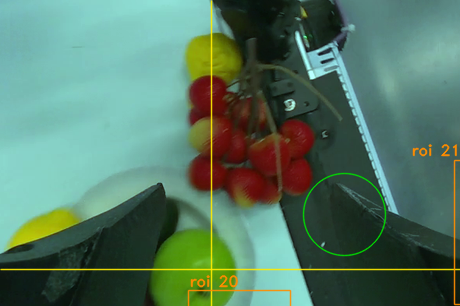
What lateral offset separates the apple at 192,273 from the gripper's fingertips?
4.5cm left, roughly.
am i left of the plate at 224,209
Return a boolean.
false
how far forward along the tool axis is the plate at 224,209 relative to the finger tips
7.9cm ahead.
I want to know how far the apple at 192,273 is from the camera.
Close to 25.1cm.
